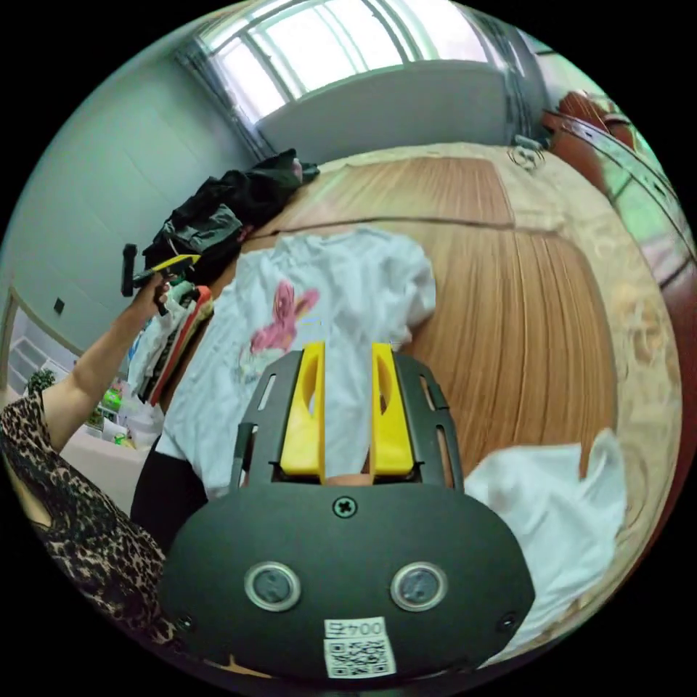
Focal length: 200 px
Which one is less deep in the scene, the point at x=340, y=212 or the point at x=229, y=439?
the point at x=229, y=439
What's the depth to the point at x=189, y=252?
The camera is 0.657 m from the point at x=189, y=252.
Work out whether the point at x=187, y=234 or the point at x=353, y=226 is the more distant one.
The point at x=187, y=234 is the more distant one.
